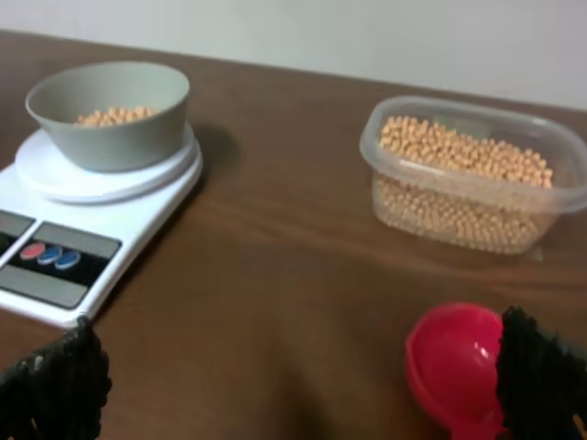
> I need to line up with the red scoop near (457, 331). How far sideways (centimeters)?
Right by 9.1 cm.
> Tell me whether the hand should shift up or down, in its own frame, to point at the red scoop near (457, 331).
Down.
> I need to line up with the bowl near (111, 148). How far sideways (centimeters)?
Left by 12.9 cm.
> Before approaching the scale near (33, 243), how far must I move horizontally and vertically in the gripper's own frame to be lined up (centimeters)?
Left by 18.7 cm and down by 6.2 cm.
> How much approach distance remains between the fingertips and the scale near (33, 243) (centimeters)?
17.4 cm.
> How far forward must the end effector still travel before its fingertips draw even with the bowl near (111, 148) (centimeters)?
19.9 cm.
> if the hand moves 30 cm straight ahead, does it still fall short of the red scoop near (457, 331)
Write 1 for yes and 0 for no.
0
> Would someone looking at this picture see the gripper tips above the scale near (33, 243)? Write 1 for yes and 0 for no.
0.
